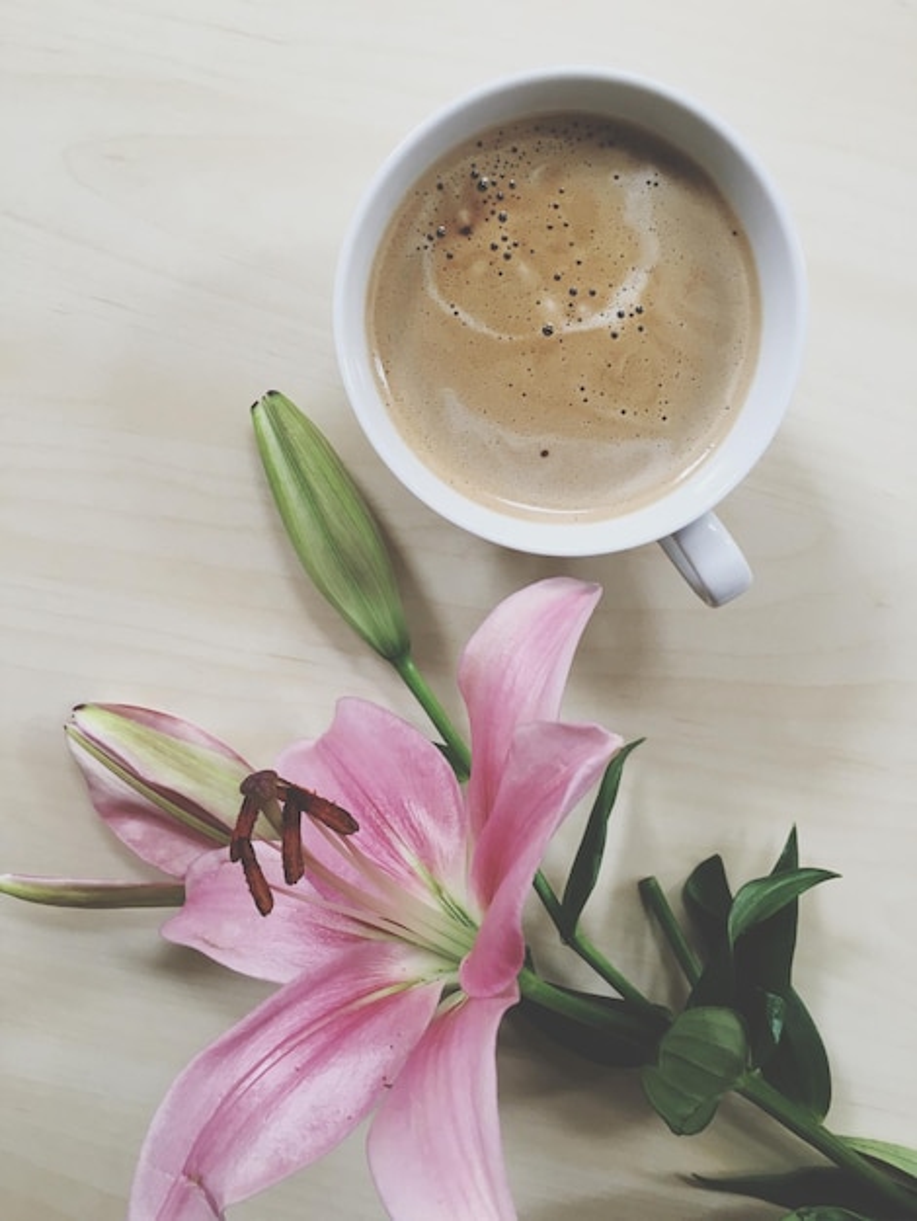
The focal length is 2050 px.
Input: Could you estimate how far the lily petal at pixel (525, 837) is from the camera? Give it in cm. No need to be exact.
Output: 40
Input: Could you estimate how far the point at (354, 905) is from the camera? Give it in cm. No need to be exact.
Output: 43
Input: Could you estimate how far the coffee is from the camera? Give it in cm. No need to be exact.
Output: 46
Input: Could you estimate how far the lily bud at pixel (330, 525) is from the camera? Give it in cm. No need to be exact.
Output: 48
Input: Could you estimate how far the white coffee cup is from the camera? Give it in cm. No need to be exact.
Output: 45
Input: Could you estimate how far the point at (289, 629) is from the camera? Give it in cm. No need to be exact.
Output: 49
